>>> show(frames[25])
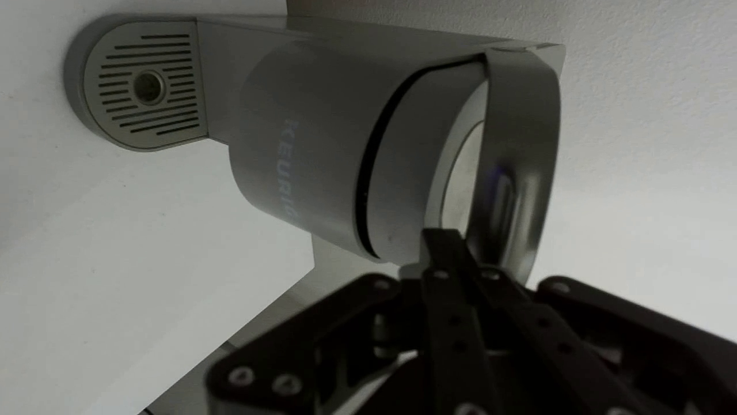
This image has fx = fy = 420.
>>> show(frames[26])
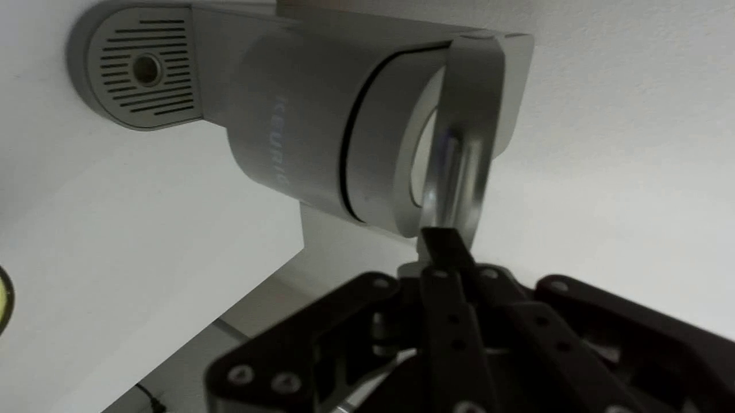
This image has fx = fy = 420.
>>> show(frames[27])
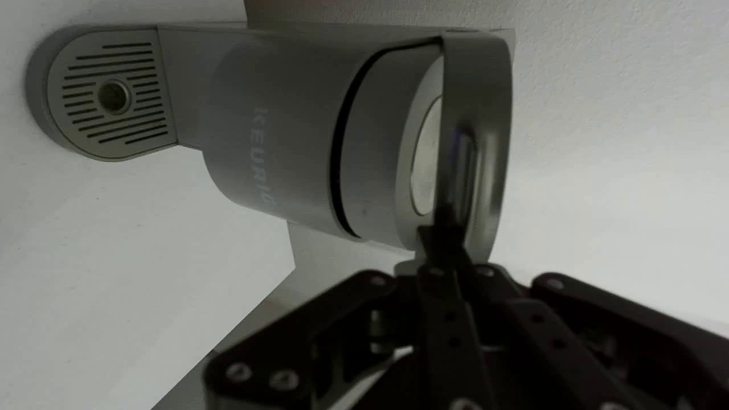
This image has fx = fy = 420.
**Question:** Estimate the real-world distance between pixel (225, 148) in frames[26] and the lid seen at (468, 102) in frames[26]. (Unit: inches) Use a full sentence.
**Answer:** The lid seen at (468, 102) in frames[26] lies at a distance from pixel (225, 148) in frames[26] of about 15.5 inches.

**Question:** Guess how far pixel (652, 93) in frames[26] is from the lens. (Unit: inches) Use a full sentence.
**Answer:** The camera is separated from pixel (652, 93) in frames[26] by 21.2 inches.

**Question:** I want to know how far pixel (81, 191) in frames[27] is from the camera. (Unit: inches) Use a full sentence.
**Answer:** Measured from the camera, pixel (81, 191) in frames[27] is 14.4 inches away.

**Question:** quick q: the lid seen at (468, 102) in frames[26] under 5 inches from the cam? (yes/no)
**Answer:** no

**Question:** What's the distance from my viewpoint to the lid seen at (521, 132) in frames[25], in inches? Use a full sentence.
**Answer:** Relative to the camera, the lid seen at (521, 132) in frames[25] sits at a depth of 6.1 inches.

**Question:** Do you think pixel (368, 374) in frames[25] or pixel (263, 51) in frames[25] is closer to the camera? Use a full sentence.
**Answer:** From the camera's viewpoint, the closer of pixel (368, 374) in frames[25] and pixel (263, 51) in frames[25] is pixel (368, 374) in frames[25].

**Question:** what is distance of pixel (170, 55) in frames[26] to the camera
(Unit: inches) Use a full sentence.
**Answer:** Pixel (170, 55) in frames[26] is at a depth of 15.1 inches.

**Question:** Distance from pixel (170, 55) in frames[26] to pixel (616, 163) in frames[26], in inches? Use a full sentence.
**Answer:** distance from pixel (616, 163) in frames[26] to pixel (170, 55) in frames[26] is roughly 22.8 inches

